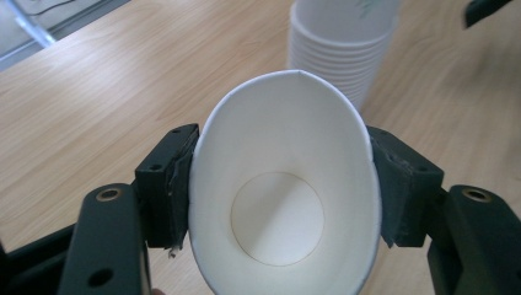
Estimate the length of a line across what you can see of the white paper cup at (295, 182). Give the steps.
Actual span: about 6.3 cm
Opposite edges: (189, 182), (377, 182)
Apparent span = 377 - 189 = 188 px
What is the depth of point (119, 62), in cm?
31.8
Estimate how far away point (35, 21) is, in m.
1.392
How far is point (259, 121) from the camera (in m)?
0.110
